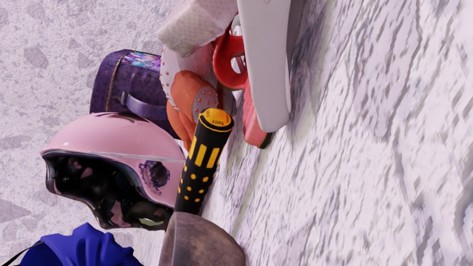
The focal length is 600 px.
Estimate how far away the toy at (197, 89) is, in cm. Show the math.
Edge pixels: (162, 48), (193, 134)
Real size ≈ 11.3 cm
Size in the image = √((193 - 162)² + (134 - 48)²) = 91 px
Distance = focal length × real size / size in the image = 600 × 11.3 / 91 = 74.5 cm
